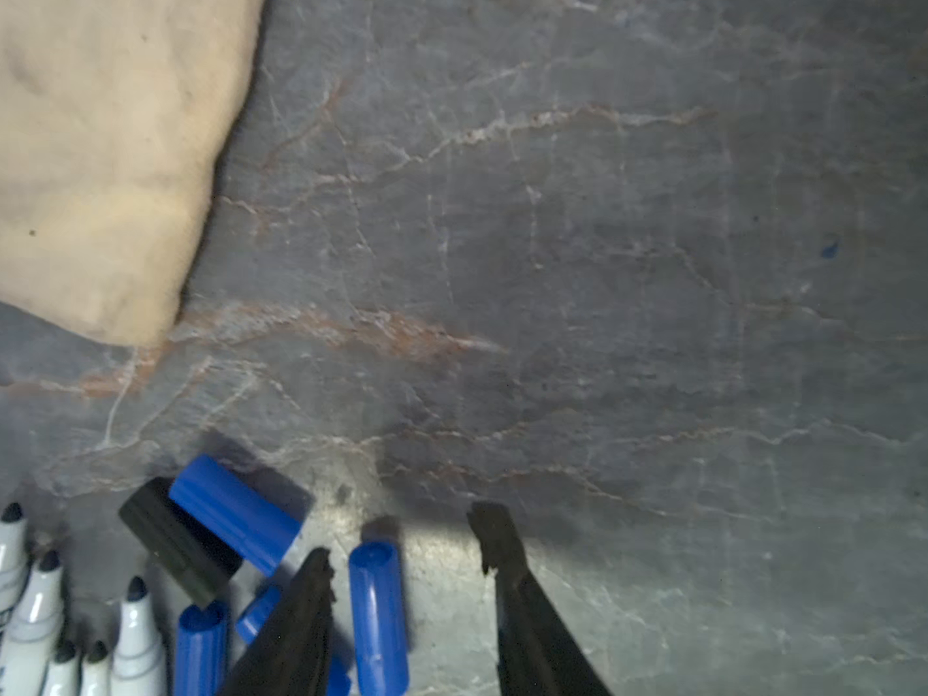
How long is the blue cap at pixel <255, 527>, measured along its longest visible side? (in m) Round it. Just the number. 0.03
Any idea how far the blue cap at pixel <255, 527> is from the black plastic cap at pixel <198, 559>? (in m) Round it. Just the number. 0.02
